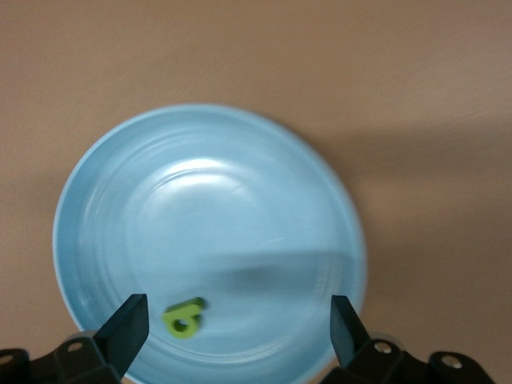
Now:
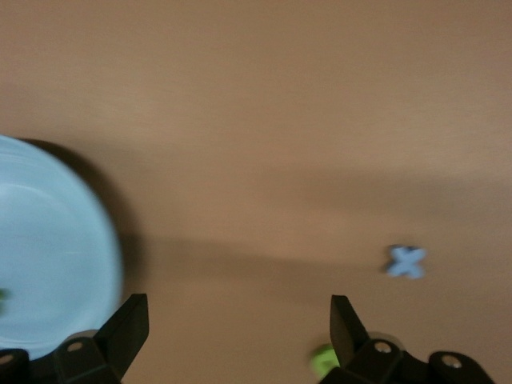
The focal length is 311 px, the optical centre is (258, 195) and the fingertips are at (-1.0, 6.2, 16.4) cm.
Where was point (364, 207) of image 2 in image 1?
out of view
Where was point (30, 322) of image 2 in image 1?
[233, 331]
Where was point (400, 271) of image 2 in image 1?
out of view
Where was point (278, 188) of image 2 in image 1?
out of view
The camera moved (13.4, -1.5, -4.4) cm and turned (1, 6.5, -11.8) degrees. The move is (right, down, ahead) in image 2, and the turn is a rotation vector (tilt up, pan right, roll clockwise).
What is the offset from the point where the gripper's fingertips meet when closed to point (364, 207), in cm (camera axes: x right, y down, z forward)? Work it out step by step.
Match in image 1: out of view, so can't triangulate
Depth by eye ~ 24.3 cm
Right of the camera = (x - centre x) * depth / focal length = (364 - 258) * 24.3 / 311 = 8.3 cm
Down from the camera = (y - centre y) * depth / focal length = (207 - 195) * 24.3 / 311 = 0.9 cm
Offset = (right, down, depth) - fingertips = (8.3, 0.9, 24.3) - (-1.0, 6.2, 16.4) = (9.3, -5.3, 7.9) cm
Between the fingers? no
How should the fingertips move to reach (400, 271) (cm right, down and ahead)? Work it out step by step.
Match in image 1: out of view, so can't triangulate
Depth by eye ~ 24.2 cm
Right of the camera = (x - centre x) * depth / focal length = (400 - 258) * 24.2 / 311 = 11.0 cm
Down from the camera = (y - centre y) * depth / focal length = (271 - 195) * 24.2 / 311 = 5.9 cm
Offset = (right, down, depth) - fingertips = (11.0, 5.9, 24.2) - (-1.0, 6.2, 16.4) = (12.0, -0.3, 7.8) cm
Between the fingers? no
